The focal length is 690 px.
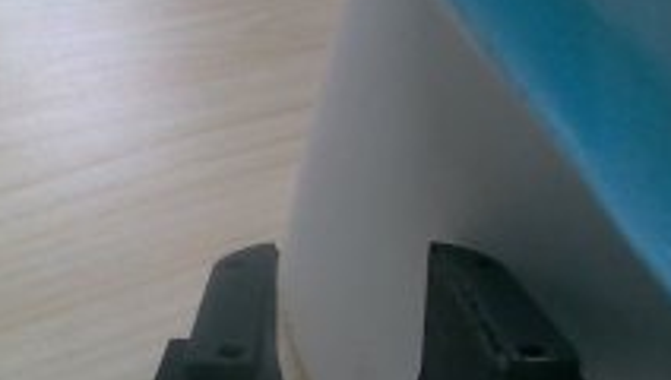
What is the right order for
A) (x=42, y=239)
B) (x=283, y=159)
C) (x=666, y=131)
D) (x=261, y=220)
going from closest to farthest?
(x=666, y=131) < (x=42, y=239) < (x=261, y=220) < (x=283, y=159)

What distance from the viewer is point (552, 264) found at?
0.092 meters

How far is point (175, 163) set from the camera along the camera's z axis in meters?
0.225

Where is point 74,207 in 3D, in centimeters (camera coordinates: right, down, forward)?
(-7.8, 0.5, 20.1)

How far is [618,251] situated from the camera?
0.280 feet

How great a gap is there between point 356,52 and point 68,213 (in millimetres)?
114

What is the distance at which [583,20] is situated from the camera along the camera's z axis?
0.080 meters

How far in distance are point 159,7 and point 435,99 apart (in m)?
0.216

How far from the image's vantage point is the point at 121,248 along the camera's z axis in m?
0.194

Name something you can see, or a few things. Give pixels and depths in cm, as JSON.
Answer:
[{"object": "white wall", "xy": [378, 197], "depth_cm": 12.9}]

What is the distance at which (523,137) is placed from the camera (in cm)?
9.1

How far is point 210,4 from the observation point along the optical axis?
30.1cm

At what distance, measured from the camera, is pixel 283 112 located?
0.850 ft

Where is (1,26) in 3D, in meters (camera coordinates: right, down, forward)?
(-0.124, -0.060, 0.254)

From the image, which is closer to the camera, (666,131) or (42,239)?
(666,131)

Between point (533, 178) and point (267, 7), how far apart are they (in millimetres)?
238

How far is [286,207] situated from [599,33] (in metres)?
0.152

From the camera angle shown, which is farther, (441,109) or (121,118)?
(121,118)
